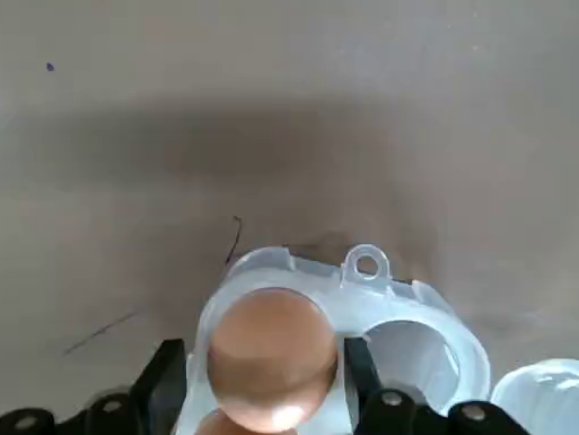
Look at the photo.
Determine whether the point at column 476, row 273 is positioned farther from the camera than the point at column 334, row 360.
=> yes
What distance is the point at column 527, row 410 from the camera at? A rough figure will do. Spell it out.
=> one hundred fifty-two millimetres
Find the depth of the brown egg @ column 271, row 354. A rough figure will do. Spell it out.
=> one hundred thirty-four millimetres
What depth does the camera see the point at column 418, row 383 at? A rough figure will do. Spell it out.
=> one hundred sixty-six millimetres
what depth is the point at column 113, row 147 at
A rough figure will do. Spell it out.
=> one hundred seventy-two millimetres
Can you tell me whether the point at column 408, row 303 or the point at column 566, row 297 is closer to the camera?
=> the point at column 408, row 303
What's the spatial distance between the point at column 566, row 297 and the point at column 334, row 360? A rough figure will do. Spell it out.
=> one hundred one millimetres
